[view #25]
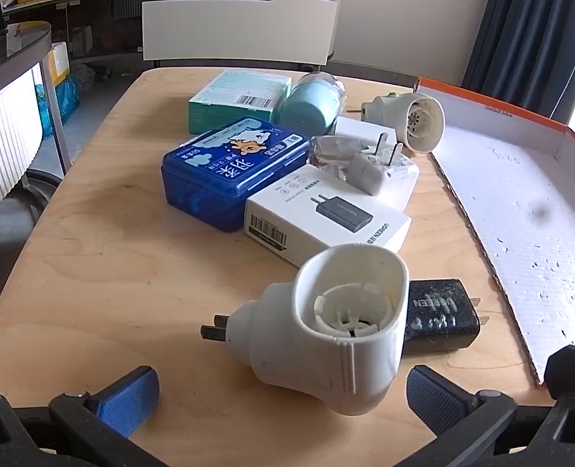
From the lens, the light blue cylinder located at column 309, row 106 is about 10.8 inches away.
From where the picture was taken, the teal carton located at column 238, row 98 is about 11.6 inches away.
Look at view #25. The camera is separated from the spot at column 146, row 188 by 9.6 inches.
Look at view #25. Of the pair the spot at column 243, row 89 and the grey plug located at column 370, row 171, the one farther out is the spot at column 243, row 89.
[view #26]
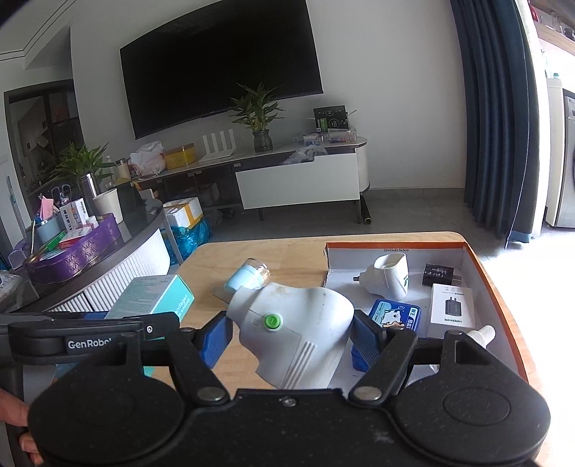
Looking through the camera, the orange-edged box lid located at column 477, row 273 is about 11.6 inches away.
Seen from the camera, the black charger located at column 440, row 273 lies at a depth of 13.1 inches.
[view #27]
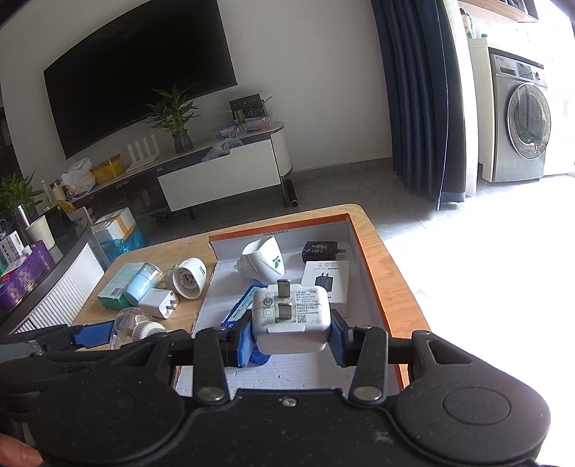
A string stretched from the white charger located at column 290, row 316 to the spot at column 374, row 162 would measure 67.9 inches.
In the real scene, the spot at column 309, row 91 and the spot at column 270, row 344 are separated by 63.4 inches, point to point.
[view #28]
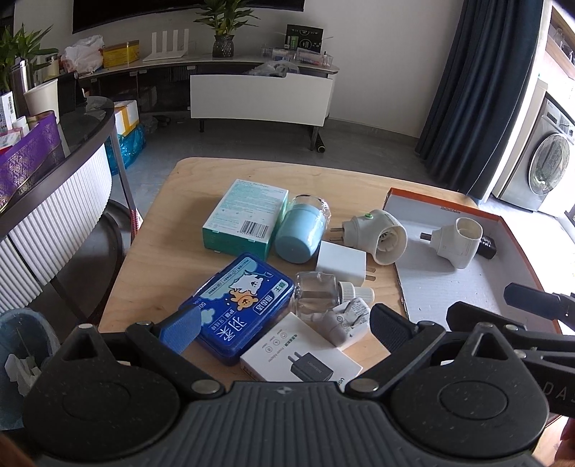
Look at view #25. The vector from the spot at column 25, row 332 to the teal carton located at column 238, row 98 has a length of 8.9 inches.
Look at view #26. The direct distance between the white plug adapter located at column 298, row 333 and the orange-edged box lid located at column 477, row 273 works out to 12.2 inches.
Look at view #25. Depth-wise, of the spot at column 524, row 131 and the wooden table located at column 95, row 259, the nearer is the wooden table located at column 95, row 259.
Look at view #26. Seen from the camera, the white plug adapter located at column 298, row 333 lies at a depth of 4.3 inches.
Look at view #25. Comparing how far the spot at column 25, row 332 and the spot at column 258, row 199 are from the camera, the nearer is the spot at column 25, row 332.
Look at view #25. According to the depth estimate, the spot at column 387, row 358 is 4.4 inches from the camera.
